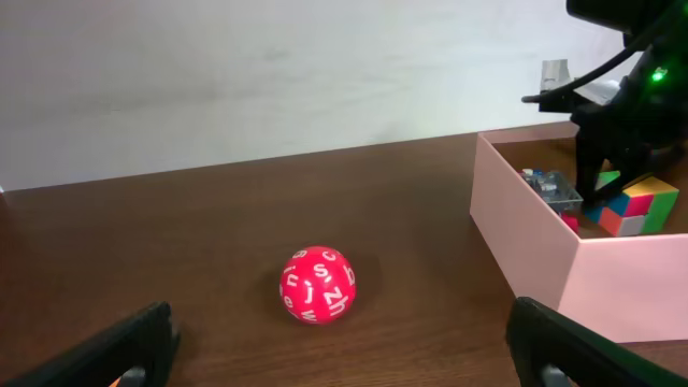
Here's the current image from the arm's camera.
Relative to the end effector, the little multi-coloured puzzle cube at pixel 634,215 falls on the right.
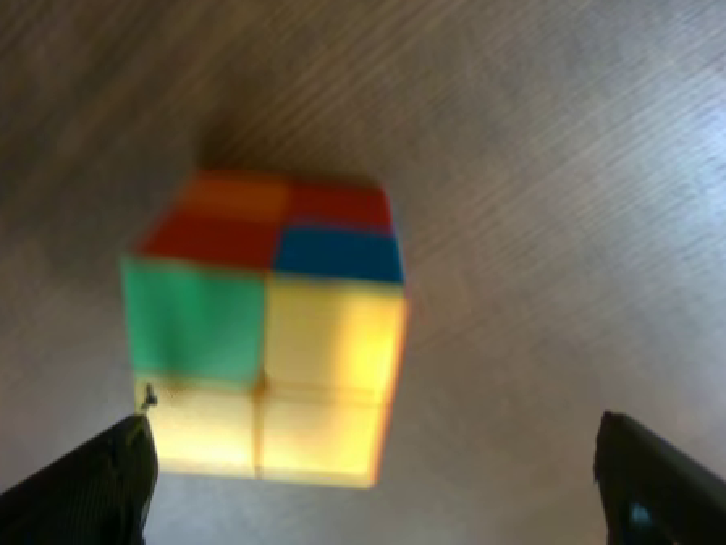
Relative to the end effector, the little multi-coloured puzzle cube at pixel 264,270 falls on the left.
